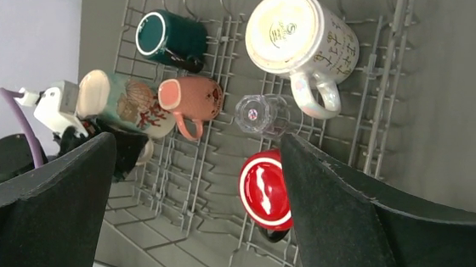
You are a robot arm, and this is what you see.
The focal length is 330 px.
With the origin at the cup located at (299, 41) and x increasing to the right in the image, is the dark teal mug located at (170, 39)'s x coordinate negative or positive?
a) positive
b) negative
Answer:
b
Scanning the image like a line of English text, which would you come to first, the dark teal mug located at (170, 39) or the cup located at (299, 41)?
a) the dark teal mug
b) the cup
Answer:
a
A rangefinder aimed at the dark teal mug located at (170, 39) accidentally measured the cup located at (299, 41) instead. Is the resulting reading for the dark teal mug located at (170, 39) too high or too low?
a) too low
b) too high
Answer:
a
